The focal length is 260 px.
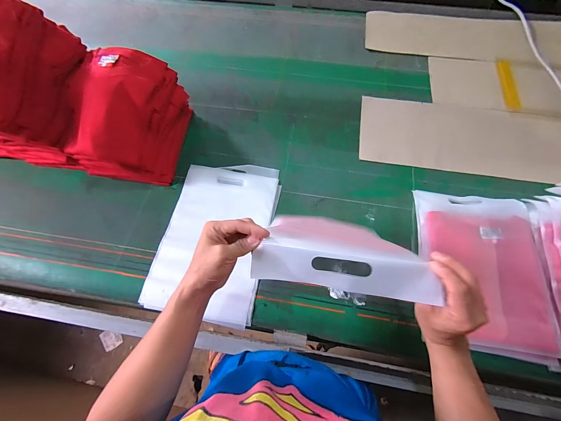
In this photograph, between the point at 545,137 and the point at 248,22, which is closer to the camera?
the point at 545,137

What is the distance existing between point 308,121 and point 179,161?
39.9cm

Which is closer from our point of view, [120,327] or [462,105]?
[120,327]

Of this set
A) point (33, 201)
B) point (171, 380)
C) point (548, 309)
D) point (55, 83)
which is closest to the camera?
point (171, 380)

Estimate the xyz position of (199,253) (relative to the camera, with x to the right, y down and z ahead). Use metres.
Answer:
(-0.110, 0.059, 0.354)

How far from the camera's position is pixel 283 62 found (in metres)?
0.929

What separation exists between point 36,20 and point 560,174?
1.302 meters

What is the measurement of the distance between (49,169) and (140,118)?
0.325 metres

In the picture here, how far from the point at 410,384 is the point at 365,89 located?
0.814m

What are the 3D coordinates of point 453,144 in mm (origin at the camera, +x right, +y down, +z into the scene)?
(503, -192, 762)

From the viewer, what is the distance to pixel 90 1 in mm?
1016

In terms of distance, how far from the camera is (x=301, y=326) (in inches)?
22.57

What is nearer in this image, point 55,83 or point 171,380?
point 171,380

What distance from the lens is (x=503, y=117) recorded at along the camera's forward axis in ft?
2.627

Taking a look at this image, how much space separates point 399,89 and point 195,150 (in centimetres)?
68.8

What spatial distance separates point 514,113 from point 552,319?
0.618m

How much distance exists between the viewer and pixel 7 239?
2.145 ft

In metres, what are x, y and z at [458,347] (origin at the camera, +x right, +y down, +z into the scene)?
(0.241, 0.185, 0.354)

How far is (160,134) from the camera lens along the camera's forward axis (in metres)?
0.658

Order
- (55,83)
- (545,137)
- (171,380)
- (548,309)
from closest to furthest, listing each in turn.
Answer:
(171,380) < (548,309) < (55,83) < (545,137)

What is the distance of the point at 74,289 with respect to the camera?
0.608 meters

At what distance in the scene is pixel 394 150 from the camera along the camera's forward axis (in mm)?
751

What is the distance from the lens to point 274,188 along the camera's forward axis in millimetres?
703
